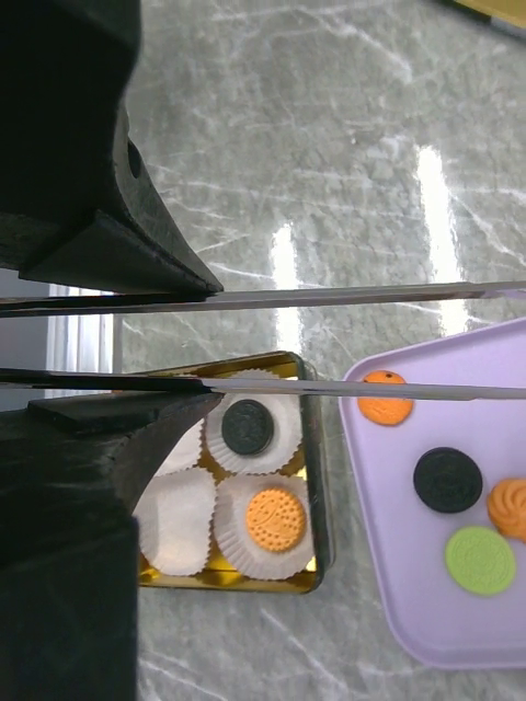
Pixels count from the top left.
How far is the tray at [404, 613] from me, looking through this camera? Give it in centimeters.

31.0 cm

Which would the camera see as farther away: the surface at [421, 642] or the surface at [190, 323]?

The surface at [190, 323]

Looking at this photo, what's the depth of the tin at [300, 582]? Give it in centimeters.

30.4 cm

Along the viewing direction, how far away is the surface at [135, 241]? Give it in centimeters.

7.7 cm

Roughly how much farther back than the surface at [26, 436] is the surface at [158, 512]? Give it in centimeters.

32.5 cm

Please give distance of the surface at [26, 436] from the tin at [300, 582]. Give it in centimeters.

28.6 cm

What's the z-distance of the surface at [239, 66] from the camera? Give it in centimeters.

45.3 cm

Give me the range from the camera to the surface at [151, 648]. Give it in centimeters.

37.6 cm

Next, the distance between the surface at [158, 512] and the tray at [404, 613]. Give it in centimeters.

22.0 cm

